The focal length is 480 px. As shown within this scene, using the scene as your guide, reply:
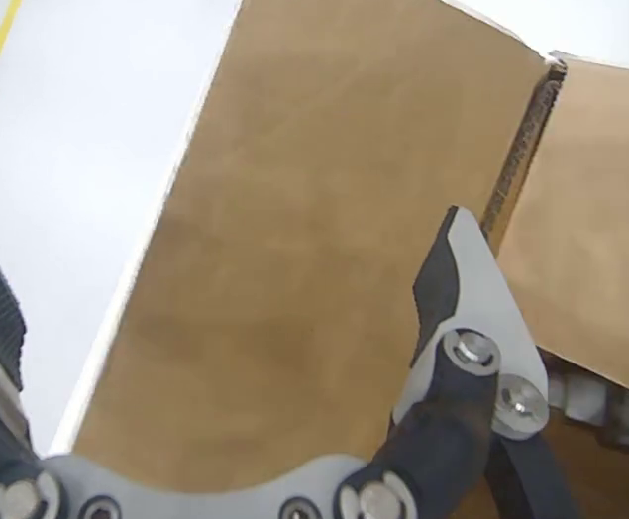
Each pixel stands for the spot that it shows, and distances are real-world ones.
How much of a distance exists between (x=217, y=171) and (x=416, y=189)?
80 mm

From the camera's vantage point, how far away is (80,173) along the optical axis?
140.1 cm

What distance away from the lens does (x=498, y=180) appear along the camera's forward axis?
209 mm

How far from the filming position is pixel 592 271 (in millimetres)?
216

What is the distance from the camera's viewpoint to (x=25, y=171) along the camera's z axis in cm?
151.2

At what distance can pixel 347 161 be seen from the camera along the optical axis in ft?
0.583

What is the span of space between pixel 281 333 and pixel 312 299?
17 mm

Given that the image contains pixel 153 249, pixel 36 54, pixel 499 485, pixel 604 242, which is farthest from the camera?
pixel 36 54

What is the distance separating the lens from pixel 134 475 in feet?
0.552

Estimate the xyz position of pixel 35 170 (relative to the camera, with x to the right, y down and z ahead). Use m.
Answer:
(-0.973, -0.298, 1.491)

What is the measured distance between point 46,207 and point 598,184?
160.3 centimetres

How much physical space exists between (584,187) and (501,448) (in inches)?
5.81

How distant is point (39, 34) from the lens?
5.169 ft

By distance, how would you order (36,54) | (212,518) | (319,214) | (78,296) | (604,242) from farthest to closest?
(36,54) → (78,296) → (604,242) → (319,214) → (212,518)

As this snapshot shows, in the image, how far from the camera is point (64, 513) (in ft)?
0.197

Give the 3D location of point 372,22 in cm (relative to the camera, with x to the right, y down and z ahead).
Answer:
(2.2, -8.5, 16.9)

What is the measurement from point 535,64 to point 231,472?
197mm

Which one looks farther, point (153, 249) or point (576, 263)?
point (576, 263)

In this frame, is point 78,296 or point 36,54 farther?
point 36,54

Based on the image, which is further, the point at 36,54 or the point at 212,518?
the point at 36,54

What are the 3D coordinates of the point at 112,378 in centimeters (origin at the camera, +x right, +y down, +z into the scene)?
(-6.8, 4.2, 15.8)

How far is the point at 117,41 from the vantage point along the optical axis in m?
1.396

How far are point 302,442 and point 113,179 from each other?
4.326ft
